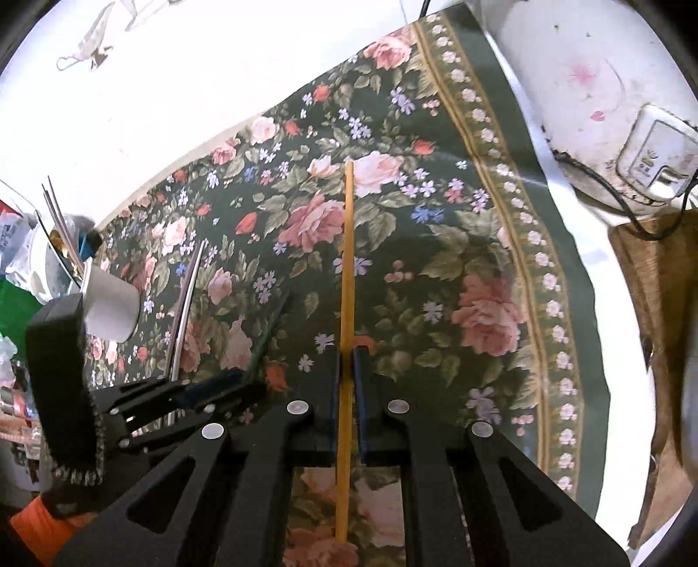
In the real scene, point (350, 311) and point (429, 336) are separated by 7.0 cm, point to point.
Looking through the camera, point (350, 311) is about 12.7 cm away.
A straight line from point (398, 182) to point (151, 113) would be 35.1 cm long.
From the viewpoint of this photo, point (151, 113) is 24.3 cm away.
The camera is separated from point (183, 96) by 23.9 cm.
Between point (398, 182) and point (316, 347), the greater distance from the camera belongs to point (398, 182).
